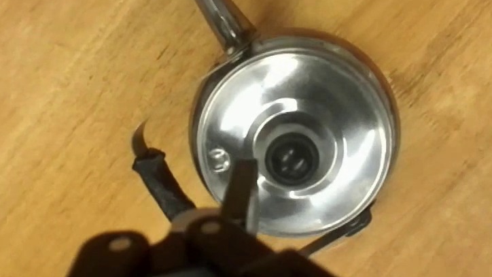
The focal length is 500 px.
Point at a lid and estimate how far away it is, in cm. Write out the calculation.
Pixel: (296, 111)
Opposite edges: (221, 80), (375, 194)
Apparent size = sqrt((375 - 221)^2 + (194 - 80)^2) = 192 px
True size: about 9.1 cm
Depth = focal length * true size / apparent size = 500 * 9.1 / 192 = 23.7 cm
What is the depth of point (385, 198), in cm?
32.8
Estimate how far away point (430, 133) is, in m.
0.319
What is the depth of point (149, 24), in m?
0.303
